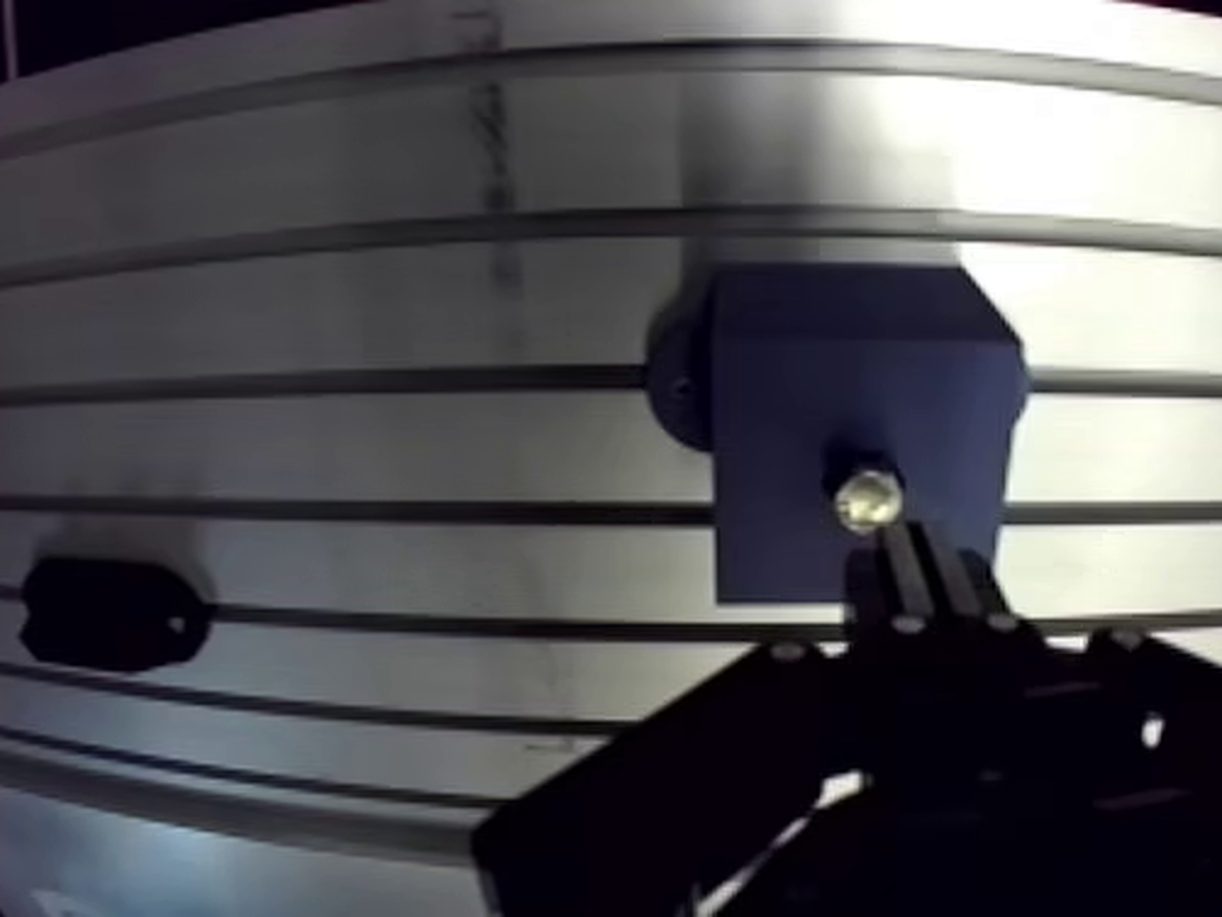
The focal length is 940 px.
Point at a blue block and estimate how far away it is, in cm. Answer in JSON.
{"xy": [791, 391], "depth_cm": 22.0}
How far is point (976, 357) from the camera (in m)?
0.22
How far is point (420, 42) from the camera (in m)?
0.24
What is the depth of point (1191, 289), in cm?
27.8
